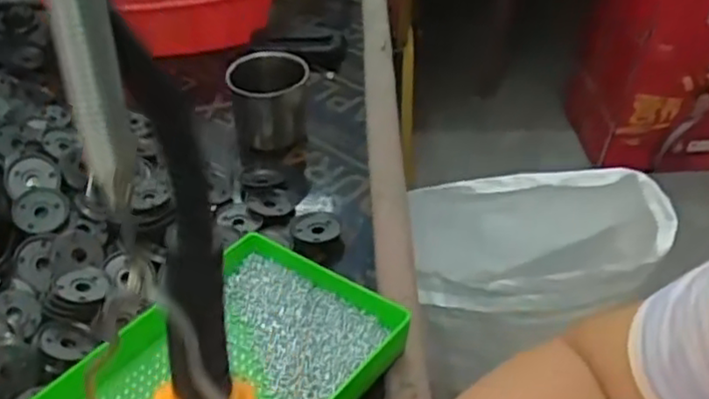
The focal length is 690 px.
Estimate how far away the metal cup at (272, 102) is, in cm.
64.8
